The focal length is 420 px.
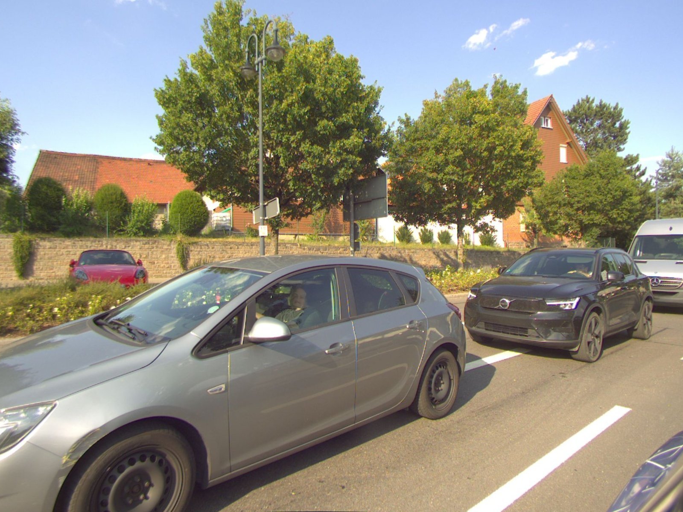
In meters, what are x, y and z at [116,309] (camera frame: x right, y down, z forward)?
(-1.83, 0.42, 3.36)

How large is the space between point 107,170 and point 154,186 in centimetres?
497

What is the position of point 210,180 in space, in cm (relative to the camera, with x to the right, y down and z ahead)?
(-425, -235, 1352)

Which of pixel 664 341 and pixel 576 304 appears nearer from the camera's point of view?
pixel 576 304

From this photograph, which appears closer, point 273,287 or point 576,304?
point 273,287

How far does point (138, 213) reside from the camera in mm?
21195

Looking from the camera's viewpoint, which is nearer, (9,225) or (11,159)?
(9,225)

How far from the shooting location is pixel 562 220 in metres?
25.2

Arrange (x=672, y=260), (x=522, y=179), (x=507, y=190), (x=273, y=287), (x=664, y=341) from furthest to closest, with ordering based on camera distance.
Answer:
(x=507, y=190) > (x=522, y=179) > (x=672, y=260) > (x=664, y=341) > (x=273, y=287)

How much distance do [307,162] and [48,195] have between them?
48.5ft

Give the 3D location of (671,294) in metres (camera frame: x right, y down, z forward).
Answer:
(8.35, 0.94, 11.22)

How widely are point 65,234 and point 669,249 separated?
23823 mm

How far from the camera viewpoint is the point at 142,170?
4010cm

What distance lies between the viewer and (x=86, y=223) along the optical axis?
2037 centimetres

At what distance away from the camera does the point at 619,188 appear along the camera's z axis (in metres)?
23.1

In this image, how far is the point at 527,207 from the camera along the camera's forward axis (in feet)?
118

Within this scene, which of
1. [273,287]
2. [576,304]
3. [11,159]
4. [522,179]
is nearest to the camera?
[273,287]

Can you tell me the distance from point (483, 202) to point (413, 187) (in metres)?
3.19

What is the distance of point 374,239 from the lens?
29.9m

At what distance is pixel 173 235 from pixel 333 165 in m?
12.8

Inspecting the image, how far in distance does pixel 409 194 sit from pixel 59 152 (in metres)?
36.4

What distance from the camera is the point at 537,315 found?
240 inches

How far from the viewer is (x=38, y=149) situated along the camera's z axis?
37728mm
